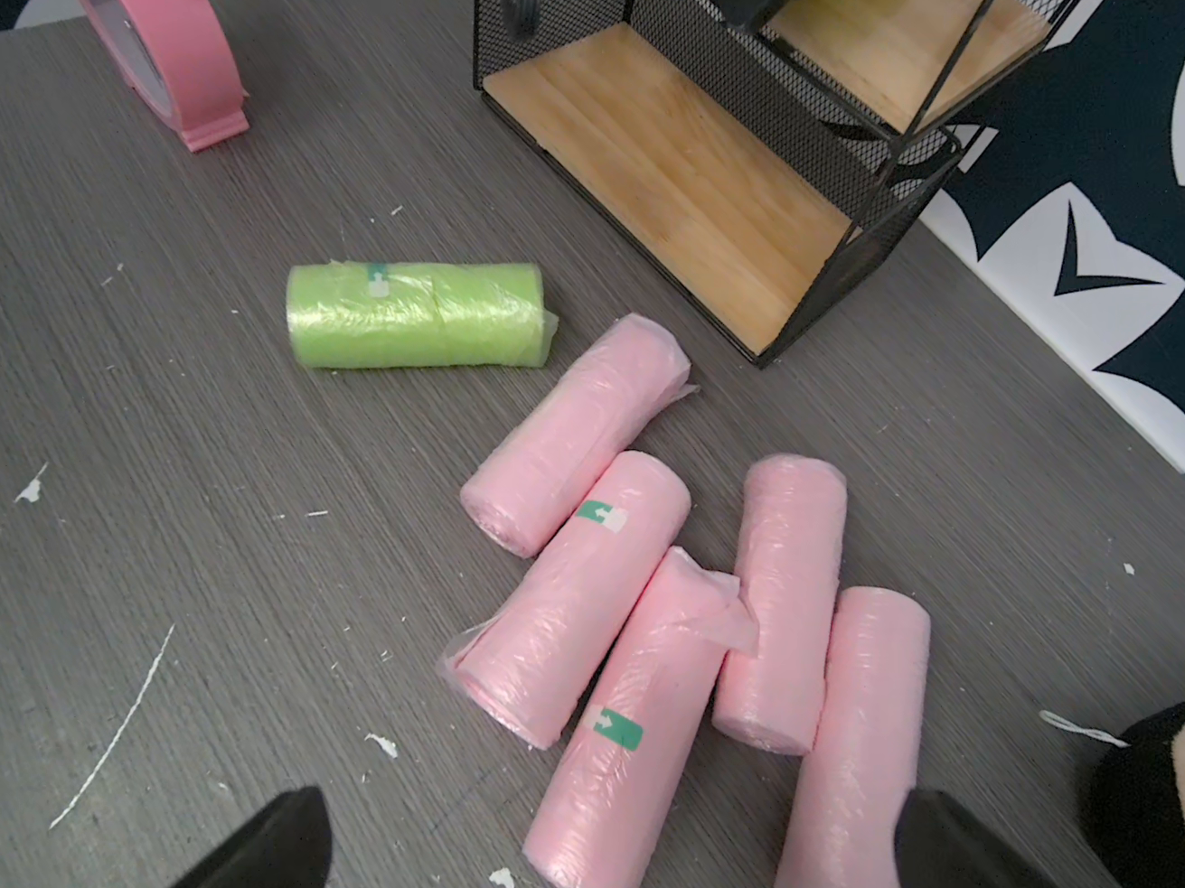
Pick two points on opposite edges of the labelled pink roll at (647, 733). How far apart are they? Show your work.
Actual span ≈ 4.7 cm
Opposite edges: (587, 705), (688, 753)
Span in the image = √((688 − 587)² + (753 − 705)²) = 112 px
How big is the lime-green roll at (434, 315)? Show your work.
Actual span ≈ 13.5 cm
Opposite edges: (287, 315), (552, 315)
Span in the image = 552 − 287 = 265 px
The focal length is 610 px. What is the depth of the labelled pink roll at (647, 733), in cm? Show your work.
Depth = focal length × actual span / span in the image = 610 × 4.7 / 112 = 25.6 cm
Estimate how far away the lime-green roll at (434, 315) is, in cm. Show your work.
Depth = focal length × actual span / span in the image = 610 × 13.5 / 265 = 31.1 cm
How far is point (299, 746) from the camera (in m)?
0.267
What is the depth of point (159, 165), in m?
0.382
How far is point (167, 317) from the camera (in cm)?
34.0
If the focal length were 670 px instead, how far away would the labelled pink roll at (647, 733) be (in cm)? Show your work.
Depth = focal length × actual span / span in the image = 670 × 4.7 / 112 = 28.1 cm
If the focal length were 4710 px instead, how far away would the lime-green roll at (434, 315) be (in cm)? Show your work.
Depth = focal length × actual span / span in the image = 4710 × 13.5 / 265 = 239.9 cm
